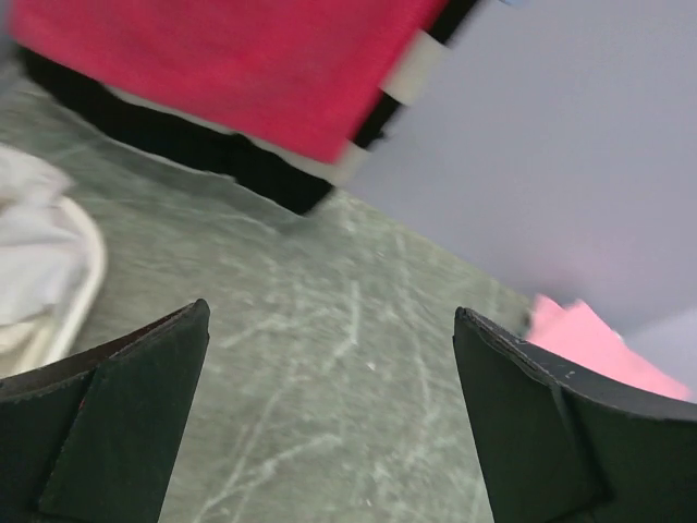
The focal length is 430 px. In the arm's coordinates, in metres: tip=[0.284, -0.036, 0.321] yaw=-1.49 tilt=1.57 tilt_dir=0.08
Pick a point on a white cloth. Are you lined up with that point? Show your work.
White cloth: at (41, 253)
Going straight down, the gripper lands at: (129, 481)
Offset right in the image ≈ -0.120 m
Offset up in the image ≈ 0.114 m
Image right, in the arm's axes = (cos(yaw), sin(yaw)) = (cos(-1.49), sin(-1.49)) = (0.081, -0.997)
Image up, in the arm's axes = (-sin(yaw), cos(yaw)) = (0.997, 0.081)
Move = offset right × image right + offset up × image up = -0.120 × (0.081, -0.997) + 0.114 × (0.997, 0.081) = (0.104, 0.129) m
Target = tip + move = (0.284, -0.036) + (0.104, 0.129) = (0.388, 0.093) m
Distance to move = √(0.104² + 0.129²) = 0.166 m
Lined up (within 0.02 m)? 0.166 ≥ 0.02, so no
